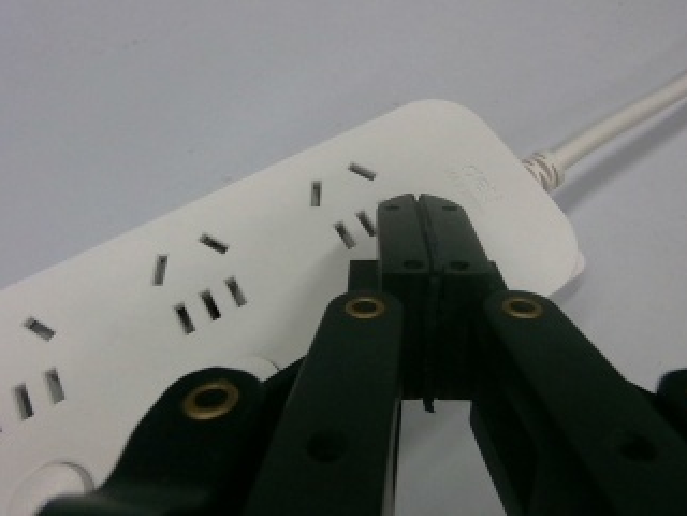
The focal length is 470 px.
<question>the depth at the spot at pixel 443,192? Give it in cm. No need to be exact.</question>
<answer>12 centimetres</answer>
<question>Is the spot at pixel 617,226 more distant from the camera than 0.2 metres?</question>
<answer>Nope</answer>
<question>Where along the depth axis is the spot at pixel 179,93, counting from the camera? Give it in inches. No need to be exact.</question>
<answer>7 inches</answer>
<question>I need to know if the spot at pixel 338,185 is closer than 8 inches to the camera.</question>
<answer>Yep</answer>
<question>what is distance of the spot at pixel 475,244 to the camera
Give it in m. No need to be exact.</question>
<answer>0.09 metres</answer>
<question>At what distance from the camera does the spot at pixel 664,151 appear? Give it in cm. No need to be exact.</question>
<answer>16 centimetres</answer>
